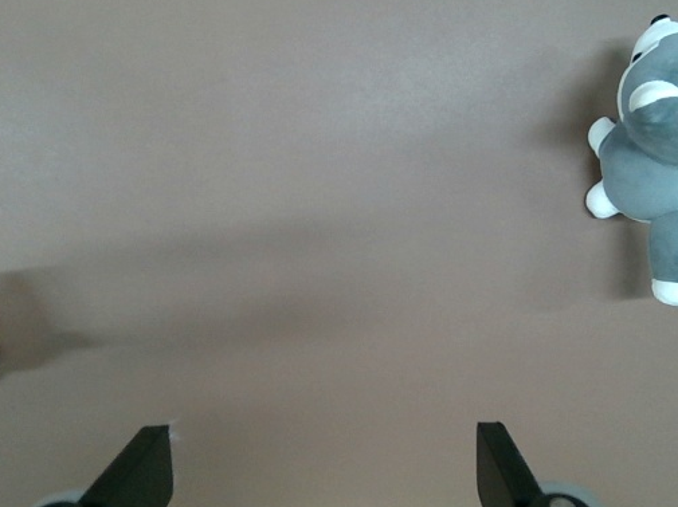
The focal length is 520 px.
How far back from the lens is the spot at column 278, row 161?
Answer: 583 mm
closer one? the spot at column 595, row 154 / the spot at column 349, row 488
Answer: the spot at column 595, row 154
camera to the spot at column 659, row 340 distance pls
Answer: 611 mm
Tell me the distance between the camera and the spot at column 674, row 472.
Answer: 644 mm
The spot at column 231, row 31 is how far from the camera?
Answer: 557 mm
Distance between the spot at column 399, row 368 and the spot at column 659, row 340 please
Answer: 317 mm
If I'm looking through this camera, how far away is the spot at column 399, row 368?
Answer: 626 mm
